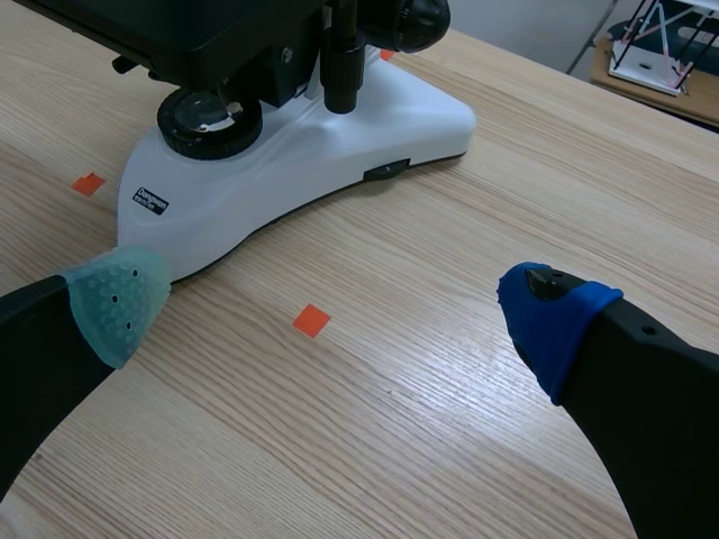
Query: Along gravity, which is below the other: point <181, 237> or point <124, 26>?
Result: Point <181, 237>.
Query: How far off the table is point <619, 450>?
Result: 7.8 in.
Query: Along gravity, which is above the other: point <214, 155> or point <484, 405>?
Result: Point <214, 155>.
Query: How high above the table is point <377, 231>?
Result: 0.0 in.
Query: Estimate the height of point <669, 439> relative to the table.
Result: 8.3 in.
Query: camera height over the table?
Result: 11.0 in.
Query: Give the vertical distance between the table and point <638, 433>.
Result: 8.1 in.
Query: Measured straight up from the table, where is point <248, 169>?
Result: 2.6 in.
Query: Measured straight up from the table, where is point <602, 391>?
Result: 7.9 in.
